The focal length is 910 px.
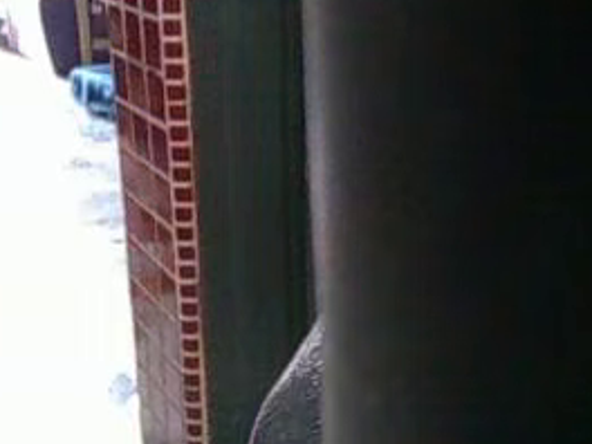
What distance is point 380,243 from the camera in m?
0.07

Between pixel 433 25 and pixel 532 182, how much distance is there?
0.01m

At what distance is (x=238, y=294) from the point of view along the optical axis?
91.6cm

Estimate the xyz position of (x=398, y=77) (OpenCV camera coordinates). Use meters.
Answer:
(0.007, -0.010, 0.061)

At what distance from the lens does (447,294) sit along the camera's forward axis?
0.07 meters

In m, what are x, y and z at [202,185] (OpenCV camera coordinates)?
(-0.083, -0.036, 0.863)

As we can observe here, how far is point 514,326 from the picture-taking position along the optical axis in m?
0.06

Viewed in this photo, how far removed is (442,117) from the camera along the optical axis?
0.06 m

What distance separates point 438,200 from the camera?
63 mm

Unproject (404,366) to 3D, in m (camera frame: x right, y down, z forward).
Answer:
(0.008, 0.011, 0.070)

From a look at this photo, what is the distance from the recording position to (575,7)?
5.4cm

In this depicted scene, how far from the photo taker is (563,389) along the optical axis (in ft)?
0.21

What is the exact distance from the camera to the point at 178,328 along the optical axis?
0.92m

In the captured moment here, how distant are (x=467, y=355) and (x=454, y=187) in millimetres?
13
